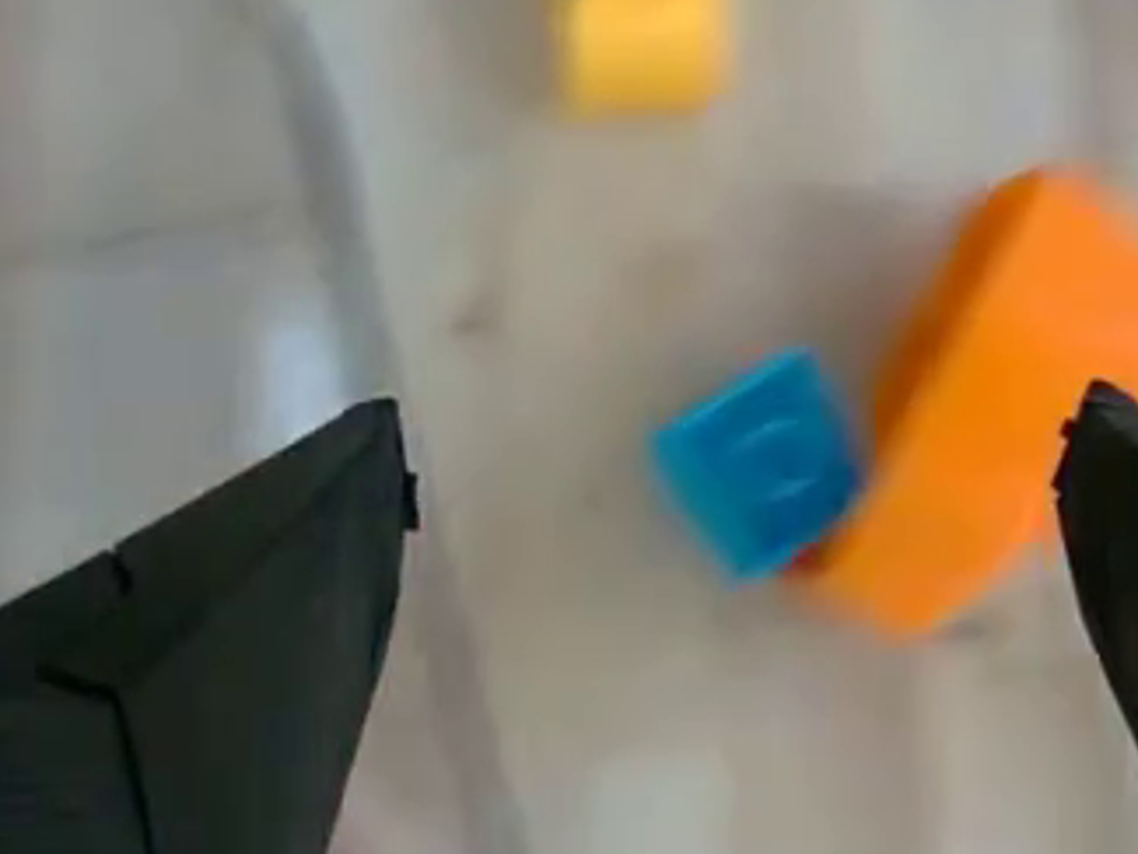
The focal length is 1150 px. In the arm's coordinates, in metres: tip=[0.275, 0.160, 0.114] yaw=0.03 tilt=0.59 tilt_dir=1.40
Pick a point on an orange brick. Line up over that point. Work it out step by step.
Orange brick: at (1003, 404)
Spot straight below the gripper: (618, 489)
Error right in the image ≈ 0.069 m
Error up in the image ≈ 0.015 m
Image right, in the arm's axes = (cos(yaw), sin(yaw)) = (cos(0.03), sin(0.03)) = (1.000, 0.030)
Image up, in the arm's axes = (-sin(yaw), cos(yaw)) = (-0.030, 1.000)
Move = error right * image right + error up * image up = 0.069 * (1.000, 0.030) + 0.015 * (-0.030, 1.000) = (0.069, 0.017) m
New position = tip + move = (0.275, 0.160) + (0.069, 0.017) = (0.344, 0.177) m
Length of the move = sqrt(0.069^2 + 0.017^2) = 0.071 m
Lined up before the move (within 0.02 m)? 0.071 >= 0.02, so no
